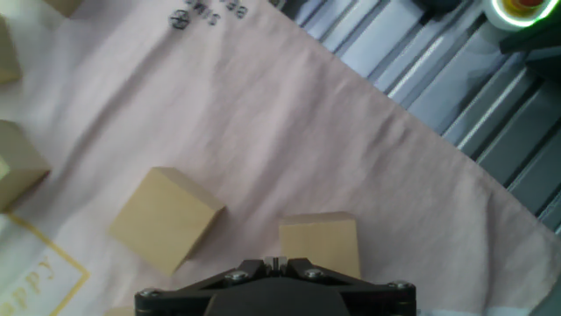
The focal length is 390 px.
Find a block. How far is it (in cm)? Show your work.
Pixel: (168, 214)
Edges: (133, 195), (198, 242)
Apparent size = sqrt((198 - 133)**2 + (242 - 195)**2) = 80 px
Actual size ~ 6.1 cm
Distance from the camera = focal length * actual size / apparent size = 390 * 6.1 / 80 = 29.7 cm
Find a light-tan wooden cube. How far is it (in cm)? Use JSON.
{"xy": [24, 167], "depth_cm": 32.0}
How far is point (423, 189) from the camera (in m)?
0.363
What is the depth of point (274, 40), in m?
0.366
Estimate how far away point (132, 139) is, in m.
0.361
